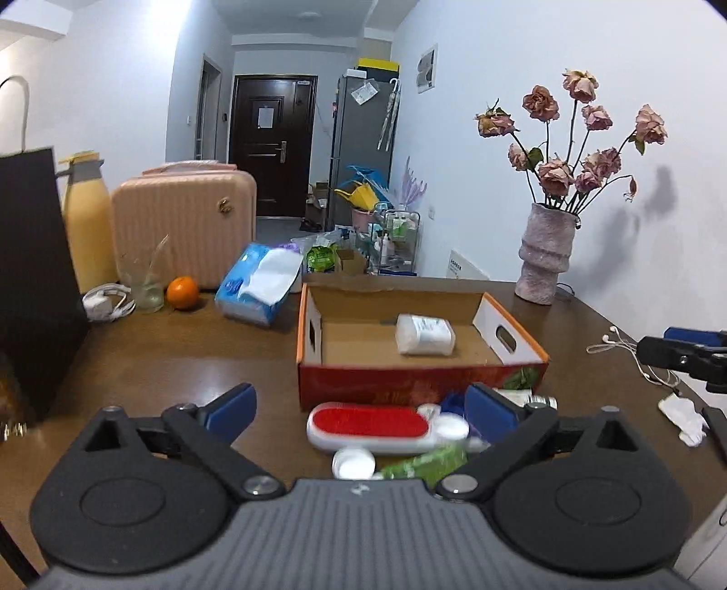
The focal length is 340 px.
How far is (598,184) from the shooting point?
1.803 ft

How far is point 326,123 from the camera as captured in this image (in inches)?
169.01

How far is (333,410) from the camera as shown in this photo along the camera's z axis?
1.155 feet

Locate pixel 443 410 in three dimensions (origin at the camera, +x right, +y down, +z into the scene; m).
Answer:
(0.096, 0.127, 0.377)

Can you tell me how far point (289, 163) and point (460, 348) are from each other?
15.051 ft

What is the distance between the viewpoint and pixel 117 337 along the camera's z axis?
1.509 feet

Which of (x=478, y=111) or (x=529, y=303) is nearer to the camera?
(x=529, y=303)

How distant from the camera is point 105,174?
2135 millimetres

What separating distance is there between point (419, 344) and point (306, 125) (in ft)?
15.208

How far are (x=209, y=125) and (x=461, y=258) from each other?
3566 millimetres

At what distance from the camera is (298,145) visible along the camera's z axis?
4.389m

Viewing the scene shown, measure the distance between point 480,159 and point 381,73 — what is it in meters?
2.008

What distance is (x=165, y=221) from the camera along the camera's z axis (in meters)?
0.555

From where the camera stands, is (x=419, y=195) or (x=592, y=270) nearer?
(x=592, y=270)

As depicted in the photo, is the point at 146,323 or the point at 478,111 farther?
the point at 478,111

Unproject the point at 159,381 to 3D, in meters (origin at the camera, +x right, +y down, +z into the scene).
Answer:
(-0.272, 0.106, 0.388)

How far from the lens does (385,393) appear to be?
0.387 metres

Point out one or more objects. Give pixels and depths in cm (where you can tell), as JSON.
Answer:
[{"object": "white charger", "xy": [106, 301], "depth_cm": 50.4}, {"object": "brown wooden table", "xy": [181, 354], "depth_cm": 45.0}, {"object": "dark door", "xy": [272, 145], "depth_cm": 431.0}, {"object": "glass", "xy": [148, 290]}]
